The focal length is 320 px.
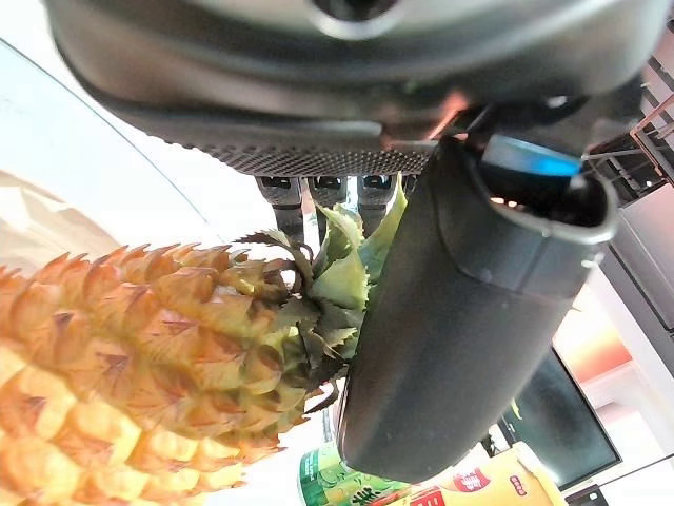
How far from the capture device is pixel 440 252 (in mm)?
52

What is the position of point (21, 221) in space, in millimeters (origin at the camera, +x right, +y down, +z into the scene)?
(-164, -22, 157)

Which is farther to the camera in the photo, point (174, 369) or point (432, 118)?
point (174, 369)

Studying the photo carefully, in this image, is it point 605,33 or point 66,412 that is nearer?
point 605,33

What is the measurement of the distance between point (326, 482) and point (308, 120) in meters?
0.330

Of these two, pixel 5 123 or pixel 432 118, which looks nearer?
pixel 432 118

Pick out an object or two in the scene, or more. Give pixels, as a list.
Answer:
- pineapple (137, 370)

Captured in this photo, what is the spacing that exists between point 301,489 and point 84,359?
0.970ft

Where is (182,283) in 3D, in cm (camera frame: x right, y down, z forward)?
(-4.5, 0.4, 8.5)

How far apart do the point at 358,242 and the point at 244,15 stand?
63 mm

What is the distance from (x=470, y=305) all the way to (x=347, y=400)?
0.048 meters

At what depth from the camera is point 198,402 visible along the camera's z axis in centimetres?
7.9

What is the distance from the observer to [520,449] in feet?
0.756

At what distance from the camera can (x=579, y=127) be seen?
2.05 inches

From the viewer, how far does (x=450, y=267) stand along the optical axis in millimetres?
51

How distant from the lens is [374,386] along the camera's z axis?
0.071m

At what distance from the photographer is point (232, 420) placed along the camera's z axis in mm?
81

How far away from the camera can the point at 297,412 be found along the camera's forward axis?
8.7cm
